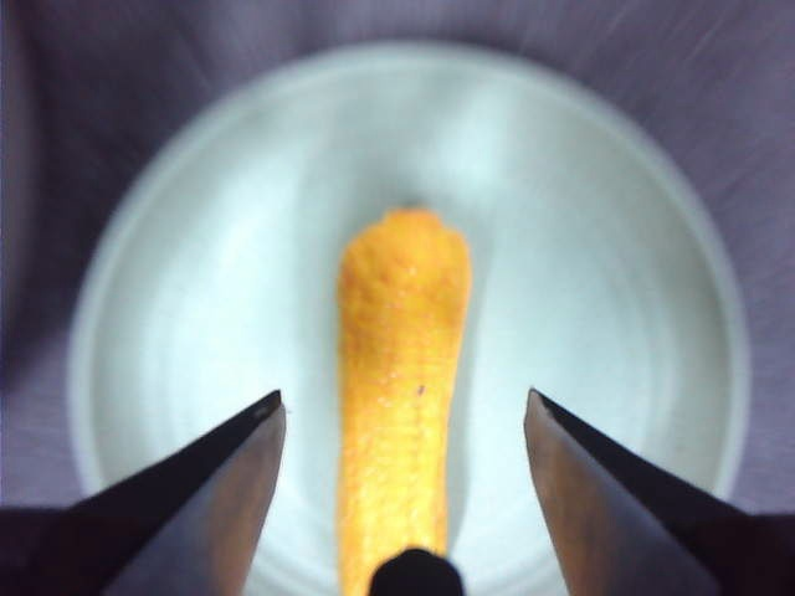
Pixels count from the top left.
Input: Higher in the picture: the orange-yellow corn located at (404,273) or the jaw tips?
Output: The orange-yellow corn located at (404,273) is higher in the picture.
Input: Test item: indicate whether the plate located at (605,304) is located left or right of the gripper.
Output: Relative to the gripper, the plate is on the right.
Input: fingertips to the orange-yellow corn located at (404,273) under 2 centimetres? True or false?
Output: False.
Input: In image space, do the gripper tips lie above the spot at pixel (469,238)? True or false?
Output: False.
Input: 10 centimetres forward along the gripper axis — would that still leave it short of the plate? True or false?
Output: False.
